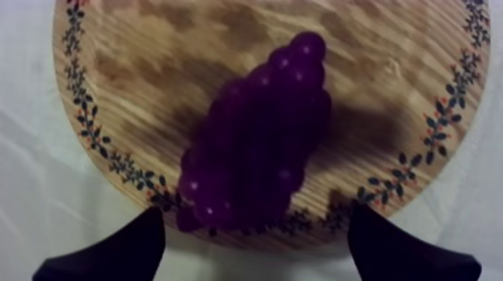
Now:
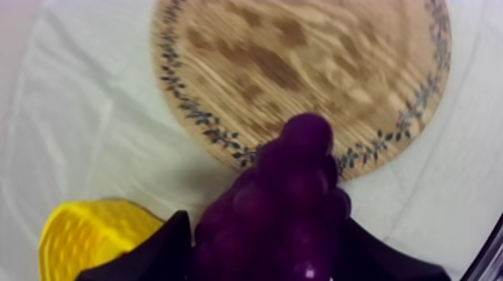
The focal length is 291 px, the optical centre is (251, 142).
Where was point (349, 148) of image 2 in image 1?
[360, 187]
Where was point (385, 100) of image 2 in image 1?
[405, 105]
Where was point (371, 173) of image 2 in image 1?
[396, 213]
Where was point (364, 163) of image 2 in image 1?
[384, 204]
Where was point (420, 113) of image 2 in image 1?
[457, 117]
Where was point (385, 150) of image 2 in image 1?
[412, 181]
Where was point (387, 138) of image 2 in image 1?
[414, 163]
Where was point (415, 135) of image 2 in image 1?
[453, 149]
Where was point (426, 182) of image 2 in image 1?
[468, 205]
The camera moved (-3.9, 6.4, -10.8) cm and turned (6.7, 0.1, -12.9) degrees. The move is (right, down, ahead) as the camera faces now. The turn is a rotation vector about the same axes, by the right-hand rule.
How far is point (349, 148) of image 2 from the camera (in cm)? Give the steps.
Match in image 1: (360, 187)
Lens distortion: too large to triangulate
Estimated depth: about 29.7 cm
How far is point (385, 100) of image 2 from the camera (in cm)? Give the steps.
Match in image 1: (405, 105)
Lens distortion: too large to triangulate
Estimated depth: about 28.0 cm
